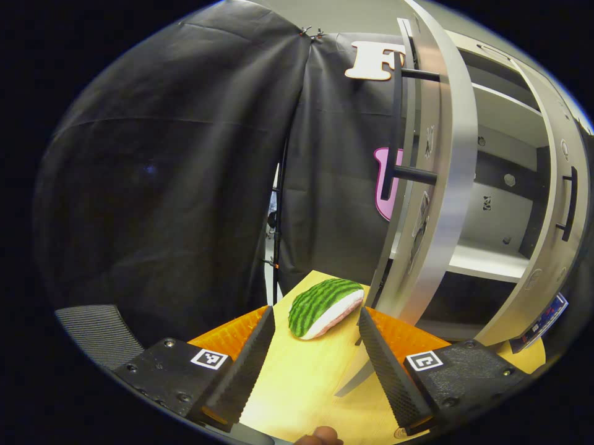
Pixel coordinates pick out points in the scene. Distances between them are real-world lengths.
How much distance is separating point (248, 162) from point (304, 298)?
0.434 m

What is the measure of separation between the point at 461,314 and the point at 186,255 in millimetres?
726

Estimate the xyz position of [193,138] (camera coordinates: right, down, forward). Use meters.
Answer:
(-0.254, -0.227, 0.389)

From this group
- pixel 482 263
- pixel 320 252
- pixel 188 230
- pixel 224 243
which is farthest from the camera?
pixel 320 252

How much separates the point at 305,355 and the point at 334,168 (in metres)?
0.631

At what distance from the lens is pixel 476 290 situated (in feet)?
1.286

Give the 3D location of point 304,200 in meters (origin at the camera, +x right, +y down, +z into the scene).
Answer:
(0.026, -0.086, 0.678)

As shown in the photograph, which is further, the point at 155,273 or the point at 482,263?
the point at 155,273

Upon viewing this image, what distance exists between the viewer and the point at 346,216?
657 millimetres

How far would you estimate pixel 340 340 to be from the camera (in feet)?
1.355

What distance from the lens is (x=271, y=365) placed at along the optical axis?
0.329 metres

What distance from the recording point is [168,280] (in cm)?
41.8

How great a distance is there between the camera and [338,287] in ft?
1.496

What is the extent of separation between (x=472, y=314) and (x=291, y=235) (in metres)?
0.651

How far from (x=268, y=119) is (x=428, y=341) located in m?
0.635

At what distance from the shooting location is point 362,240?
2.141 ft

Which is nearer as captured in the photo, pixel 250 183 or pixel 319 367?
pixel 319 367

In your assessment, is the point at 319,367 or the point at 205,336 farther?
the point at 319,367

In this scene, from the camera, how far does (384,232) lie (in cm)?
60.9

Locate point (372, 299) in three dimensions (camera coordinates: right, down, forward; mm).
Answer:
(136, 163, 322)

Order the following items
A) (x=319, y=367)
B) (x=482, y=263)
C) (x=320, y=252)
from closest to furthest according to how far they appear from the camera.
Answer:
(x=482, y=263)
(x=319, y=367)
(x=320, y=252)

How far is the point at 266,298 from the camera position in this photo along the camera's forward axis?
0.827m

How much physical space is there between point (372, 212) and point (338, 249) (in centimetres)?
19.9
